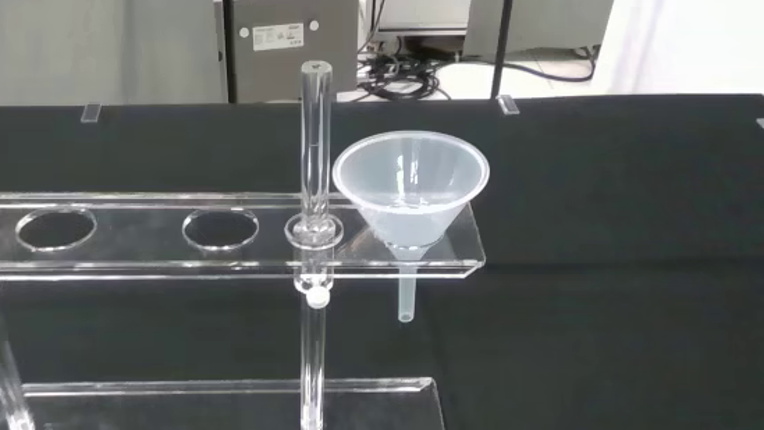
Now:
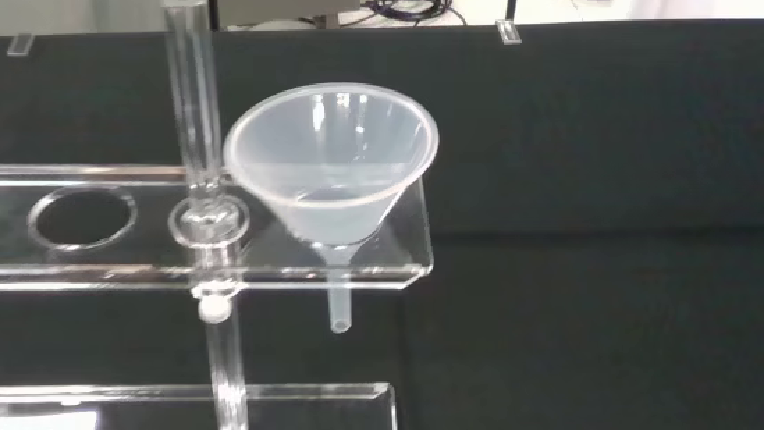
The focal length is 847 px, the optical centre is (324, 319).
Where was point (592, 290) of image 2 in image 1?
[591, 307]
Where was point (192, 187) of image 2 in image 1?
[305, 206]
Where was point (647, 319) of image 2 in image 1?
[638, 330]
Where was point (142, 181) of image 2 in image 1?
[258, 205]
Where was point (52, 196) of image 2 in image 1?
[195, 214]
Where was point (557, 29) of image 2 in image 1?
[549, 102]
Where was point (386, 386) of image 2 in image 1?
[429, 380]
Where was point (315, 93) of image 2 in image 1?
[396, 138]
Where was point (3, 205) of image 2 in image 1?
[159, 221]
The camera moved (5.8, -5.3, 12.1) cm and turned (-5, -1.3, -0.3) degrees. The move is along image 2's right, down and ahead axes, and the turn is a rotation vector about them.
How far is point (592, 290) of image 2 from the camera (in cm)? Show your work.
In image 1: (591, 307)
Lens distortion: small
Without the rotation = (591, 307) rotated by (5, 1.3, 0.3) degrees = (614, 234)
Parallax in y = 234 − 290 = -56 px
Pixels from centre = 234 − 319 = -85 px
Depth = (focal length × move down − pixels from centre × move ahead) / parallax = (847 × (-5.3) − (-85) × 12.1) / (-56) = (-4489.1 − (-1028.5)) / (-56) = -3460.6 / (-56) = 61.8 cm
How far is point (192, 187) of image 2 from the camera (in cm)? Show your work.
In image 1: (305, 206)
Lens distortion: small
Without the rotation = (305, 206) rotated by (5, 1.3, 0.3) degrees = (325, 130)
Parallax in x = 325 − 192 = 133 px
Pixels from centre = 325 − 324 = 1 px
Depth = (focal length × move right − pixels from centre × move ahead) / parallax = (847 × 5.8 − 1 × 12.1) / 133 = (4912.6 − 12.1) / 133 = 4900.5 / 133 = 36.8 cm
